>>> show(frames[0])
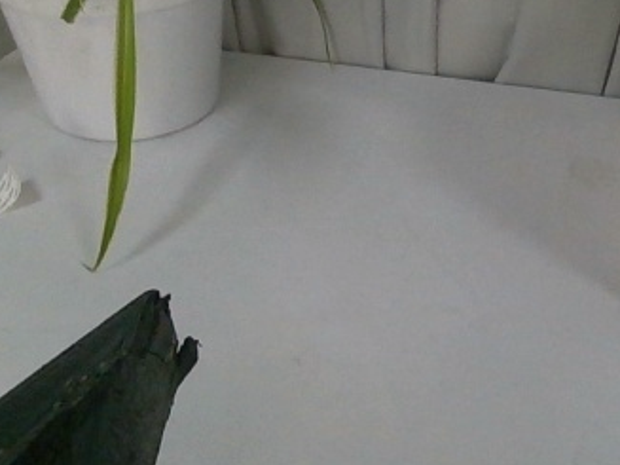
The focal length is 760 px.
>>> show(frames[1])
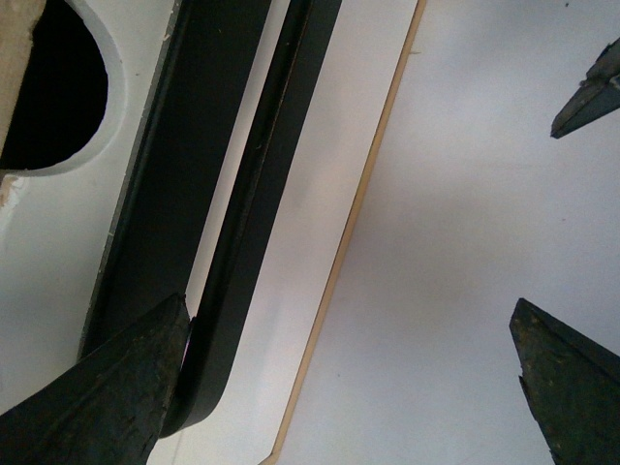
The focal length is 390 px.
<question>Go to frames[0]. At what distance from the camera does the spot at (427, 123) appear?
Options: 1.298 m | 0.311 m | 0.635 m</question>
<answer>0.635 m</answer>
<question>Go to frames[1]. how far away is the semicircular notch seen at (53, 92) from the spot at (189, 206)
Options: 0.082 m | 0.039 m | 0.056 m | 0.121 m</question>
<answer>0.039 m</answer>
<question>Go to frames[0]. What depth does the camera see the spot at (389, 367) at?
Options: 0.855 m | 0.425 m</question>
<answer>0.425 m</answer>
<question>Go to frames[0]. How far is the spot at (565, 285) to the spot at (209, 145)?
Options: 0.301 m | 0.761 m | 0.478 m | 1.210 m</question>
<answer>0.301 m</answer>
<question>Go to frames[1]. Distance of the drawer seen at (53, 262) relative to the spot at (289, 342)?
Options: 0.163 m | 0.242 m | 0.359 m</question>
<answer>0.163 m</answer>
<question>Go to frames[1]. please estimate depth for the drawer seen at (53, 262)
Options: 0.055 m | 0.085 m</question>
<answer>0.085 m</answer>
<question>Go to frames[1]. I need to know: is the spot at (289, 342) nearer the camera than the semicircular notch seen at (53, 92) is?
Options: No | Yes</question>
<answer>No</answer>
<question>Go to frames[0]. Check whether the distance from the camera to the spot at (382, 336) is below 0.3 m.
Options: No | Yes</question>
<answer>No</answer>
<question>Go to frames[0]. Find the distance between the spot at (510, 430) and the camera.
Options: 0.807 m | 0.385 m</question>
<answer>0.385 m</answer>
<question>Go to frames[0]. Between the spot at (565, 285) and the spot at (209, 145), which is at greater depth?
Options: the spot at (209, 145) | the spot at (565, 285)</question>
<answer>the spot at (209, 145)</answer>
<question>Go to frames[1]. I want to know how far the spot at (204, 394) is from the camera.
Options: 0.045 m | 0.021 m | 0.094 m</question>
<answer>0.094 m</answer>
